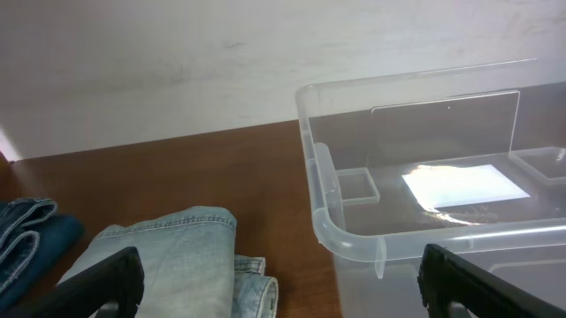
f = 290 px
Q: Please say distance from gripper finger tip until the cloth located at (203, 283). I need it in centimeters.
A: around 17.9cm
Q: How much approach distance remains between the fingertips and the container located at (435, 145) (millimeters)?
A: around 293mm
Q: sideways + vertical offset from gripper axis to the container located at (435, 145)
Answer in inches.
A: right 8.2in, down 3.3in
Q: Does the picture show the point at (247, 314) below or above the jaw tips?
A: below
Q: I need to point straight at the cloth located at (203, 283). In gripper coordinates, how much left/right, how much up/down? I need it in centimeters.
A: left 6.8cm, down 13.0cm
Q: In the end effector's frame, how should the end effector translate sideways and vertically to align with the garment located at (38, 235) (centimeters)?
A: left 26.0cm, down 13.2cm
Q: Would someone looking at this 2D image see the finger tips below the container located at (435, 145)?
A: yes
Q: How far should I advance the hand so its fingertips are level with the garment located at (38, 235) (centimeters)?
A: around 16.3cm
